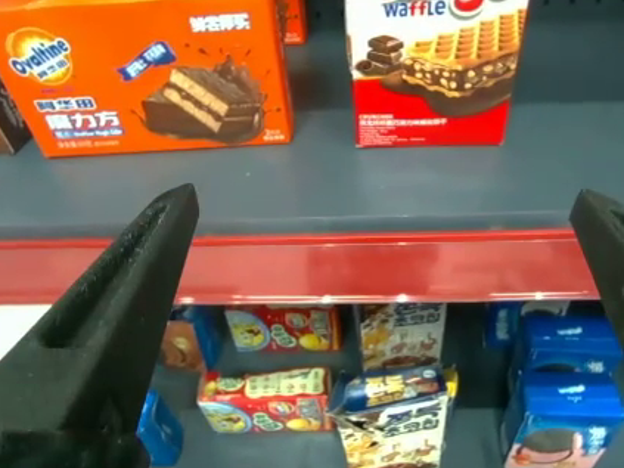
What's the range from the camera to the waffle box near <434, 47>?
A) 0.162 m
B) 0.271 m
B
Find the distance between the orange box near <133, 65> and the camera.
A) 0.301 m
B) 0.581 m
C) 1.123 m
A
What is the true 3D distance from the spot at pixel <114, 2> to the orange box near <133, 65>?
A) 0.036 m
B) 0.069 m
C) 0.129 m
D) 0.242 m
A
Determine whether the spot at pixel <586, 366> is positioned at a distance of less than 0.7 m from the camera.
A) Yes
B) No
A
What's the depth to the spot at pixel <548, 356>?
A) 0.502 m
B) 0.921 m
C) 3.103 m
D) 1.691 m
A
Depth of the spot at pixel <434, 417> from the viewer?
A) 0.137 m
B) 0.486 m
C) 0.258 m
B
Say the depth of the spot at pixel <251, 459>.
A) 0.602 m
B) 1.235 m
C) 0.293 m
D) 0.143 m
A
